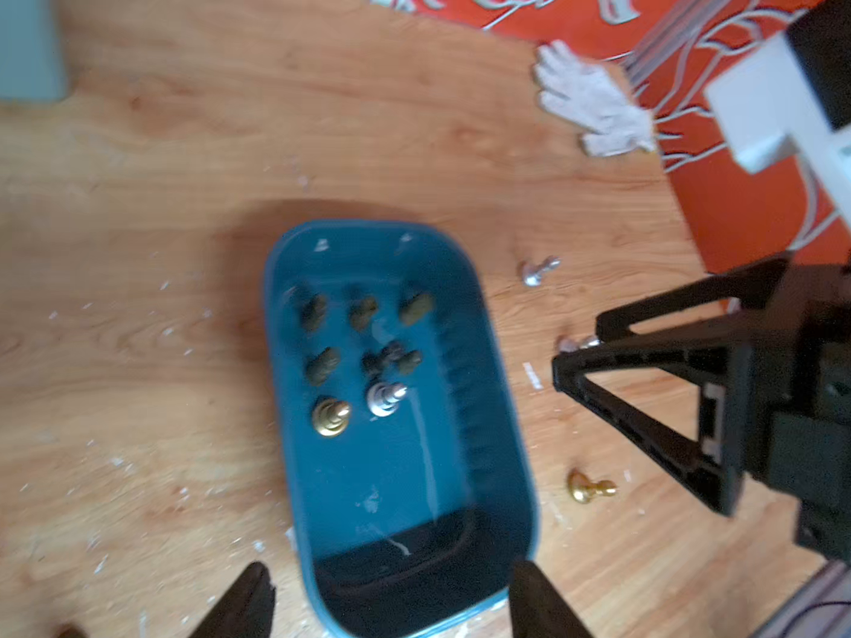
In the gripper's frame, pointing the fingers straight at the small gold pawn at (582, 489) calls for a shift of 17.9 centimetres right and 18.3 centimetres down.
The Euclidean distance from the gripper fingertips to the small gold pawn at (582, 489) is 33.3 centimetres.
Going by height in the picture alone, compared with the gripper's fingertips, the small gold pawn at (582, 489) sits higher.
